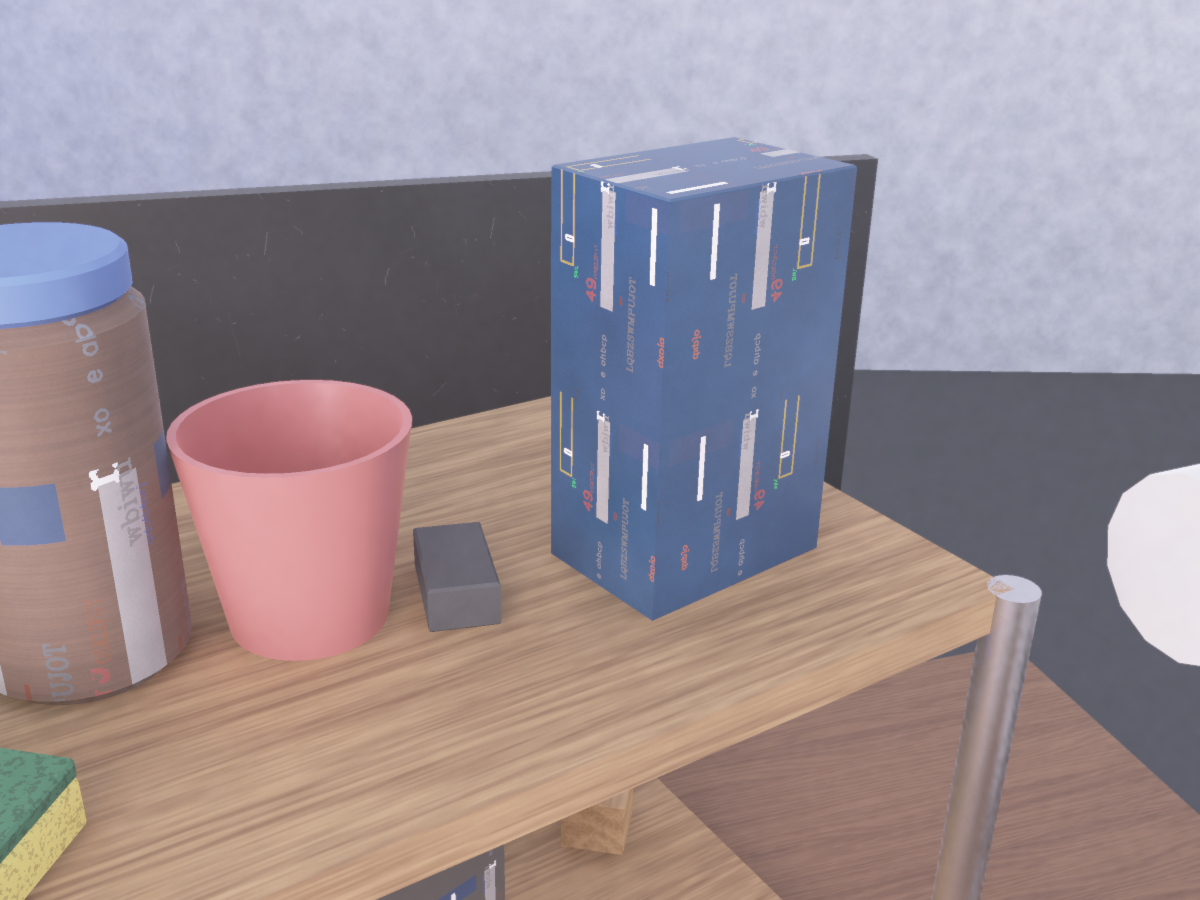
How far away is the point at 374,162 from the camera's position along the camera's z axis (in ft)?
10.828

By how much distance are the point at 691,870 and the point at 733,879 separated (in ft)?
0.079

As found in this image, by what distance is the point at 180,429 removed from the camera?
426 millimetres

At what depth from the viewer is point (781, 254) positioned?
43.6cm

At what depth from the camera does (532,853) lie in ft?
2.320

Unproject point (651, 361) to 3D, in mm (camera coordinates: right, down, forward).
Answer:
(18, -30, 421)

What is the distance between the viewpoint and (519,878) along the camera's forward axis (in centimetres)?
68.9

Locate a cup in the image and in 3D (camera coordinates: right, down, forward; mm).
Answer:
(297,528), at (-99, 26, 403)

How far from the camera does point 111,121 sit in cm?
324.6

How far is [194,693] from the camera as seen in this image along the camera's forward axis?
41.7cm

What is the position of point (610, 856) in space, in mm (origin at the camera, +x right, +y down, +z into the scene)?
(6, 233, 706)

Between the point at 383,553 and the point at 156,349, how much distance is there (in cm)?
57.5

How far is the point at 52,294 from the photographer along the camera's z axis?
0.354 m

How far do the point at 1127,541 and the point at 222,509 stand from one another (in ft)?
1.250

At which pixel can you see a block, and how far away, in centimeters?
(456,577), 45.3 centimeters

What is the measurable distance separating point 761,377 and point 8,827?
0.920 feet

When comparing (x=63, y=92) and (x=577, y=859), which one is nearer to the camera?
(x=577, y=859)

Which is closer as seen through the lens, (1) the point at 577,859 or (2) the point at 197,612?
(2) the point at 197,612

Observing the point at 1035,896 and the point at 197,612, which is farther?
the point at 1035,896
